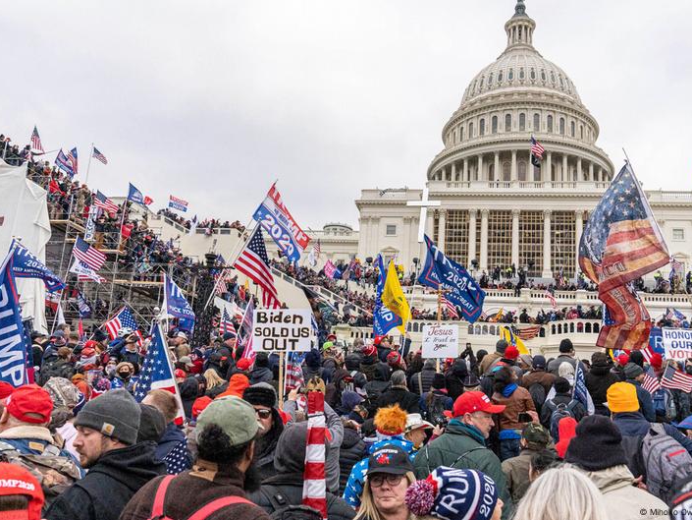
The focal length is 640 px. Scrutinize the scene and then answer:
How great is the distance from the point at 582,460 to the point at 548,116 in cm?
7877

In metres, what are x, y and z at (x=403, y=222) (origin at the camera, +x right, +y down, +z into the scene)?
(5.58, -3.58, 60.83)

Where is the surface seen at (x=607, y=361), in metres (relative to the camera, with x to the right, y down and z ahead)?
(2.61, 1.01, 6.25)

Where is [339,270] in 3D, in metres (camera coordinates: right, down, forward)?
(-0.45, 0.75, 44.29)

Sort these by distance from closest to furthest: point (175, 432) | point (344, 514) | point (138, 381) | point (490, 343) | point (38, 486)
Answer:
point (38, 486) < point (344, 514) < point (175, 432) < point (138, 381) < point (490, 343)

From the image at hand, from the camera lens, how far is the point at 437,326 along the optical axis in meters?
11.7

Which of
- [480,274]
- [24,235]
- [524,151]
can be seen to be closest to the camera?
[24,235]

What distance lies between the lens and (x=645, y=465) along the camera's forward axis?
405cm

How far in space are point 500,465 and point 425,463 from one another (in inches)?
20.1

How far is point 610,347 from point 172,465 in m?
6.67

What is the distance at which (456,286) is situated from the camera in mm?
13967

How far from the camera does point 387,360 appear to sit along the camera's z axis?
366 inches

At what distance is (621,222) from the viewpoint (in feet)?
29.0

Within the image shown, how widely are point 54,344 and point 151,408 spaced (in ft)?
25.4

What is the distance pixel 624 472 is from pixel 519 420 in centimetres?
311

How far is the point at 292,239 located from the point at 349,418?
20.3 feet

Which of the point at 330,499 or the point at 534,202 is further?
the point at 534,202

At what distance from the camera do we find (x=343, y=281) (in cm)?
4722

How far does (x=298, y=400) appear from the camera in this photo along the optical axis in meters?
6.40

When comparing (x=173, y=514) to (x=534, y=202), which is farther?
(x=534, y=202)

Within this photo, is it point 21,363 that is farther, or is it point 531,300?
point 531,300

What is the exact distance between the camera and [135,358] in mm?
10126

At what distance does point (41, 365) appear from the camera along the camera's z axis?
9.82 meters
